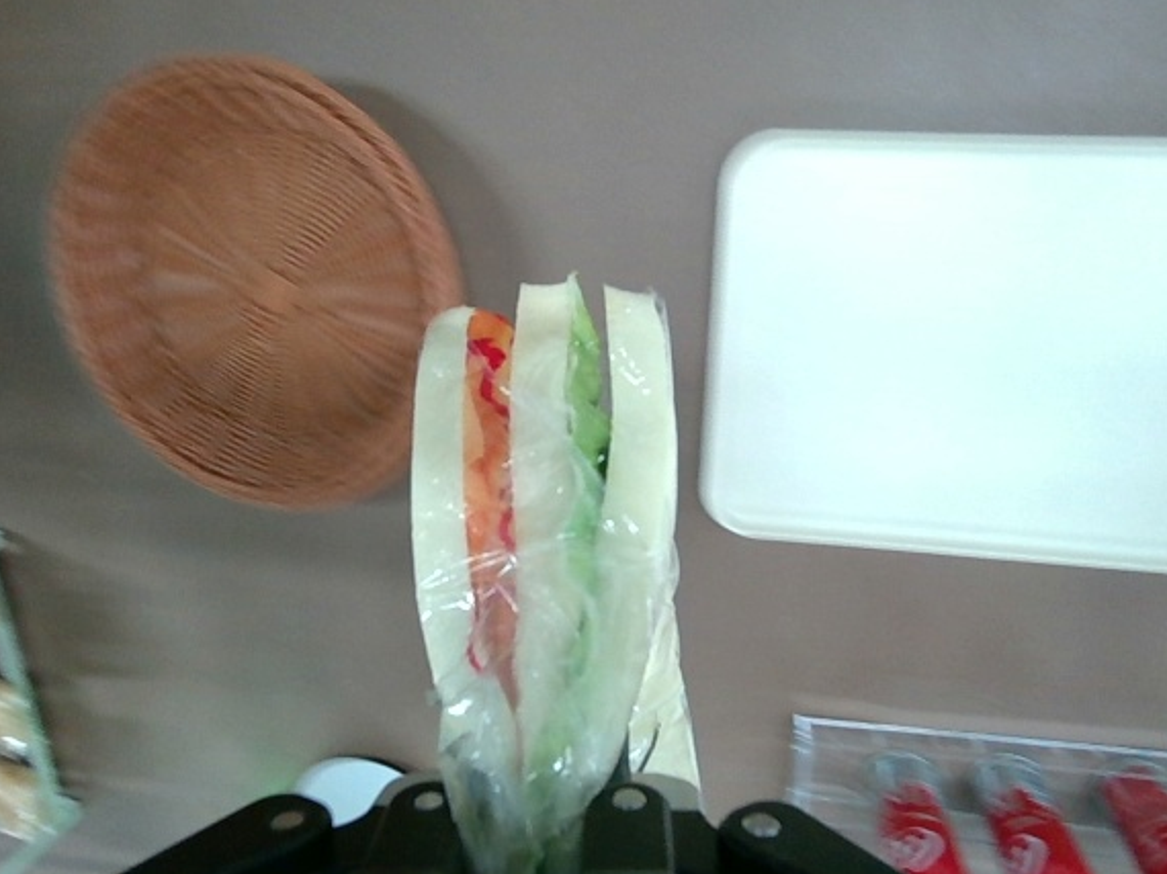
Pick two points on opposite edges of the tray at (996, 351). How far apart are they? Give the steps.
True span ~ 27.3 cm
Opposite edges: (983, 557), (992, 135)
Span in the image = sqrt((992 - 983)**2 + (557 - 135)**2) = 422 px
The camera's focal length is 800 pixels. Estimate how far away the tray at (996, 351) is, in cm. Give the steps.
Depth = focal length * true span / span in the image = 800 * 27.3 / 422 = 51.8 cm
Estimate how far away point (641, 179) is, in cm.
50.8
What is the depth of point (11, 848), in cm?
84.1
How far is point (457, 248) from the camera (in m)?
0.54
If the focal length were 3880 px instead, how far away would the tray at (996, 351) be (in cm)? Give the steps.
Depth = focal length * true span / span in the image = 3880 * 27.3 / 422 = 251.0 cm
